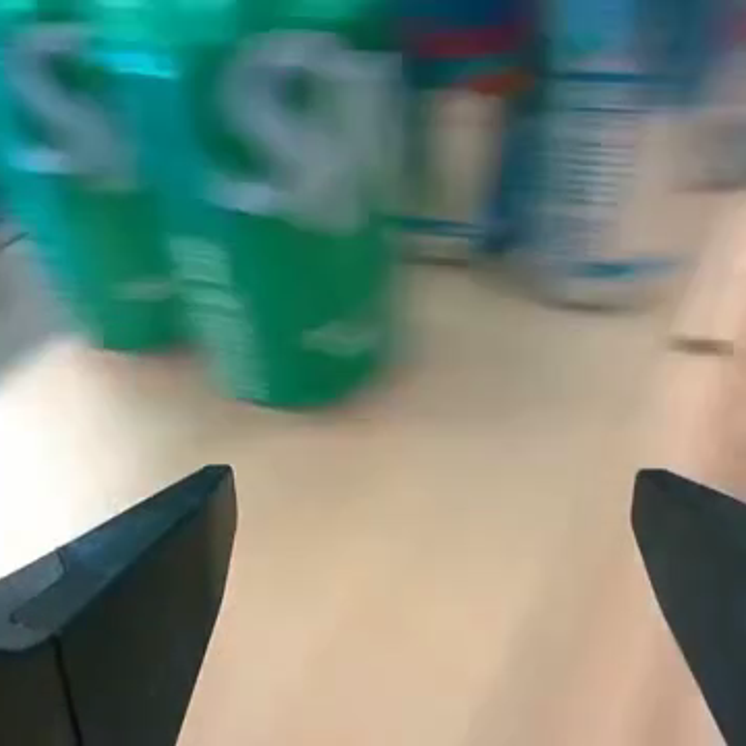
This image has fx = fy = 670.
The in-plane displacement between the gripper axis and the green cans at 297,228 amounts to three centimetres left and three centimetres up.
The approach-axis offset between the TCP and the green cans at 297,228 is seven centimetres.
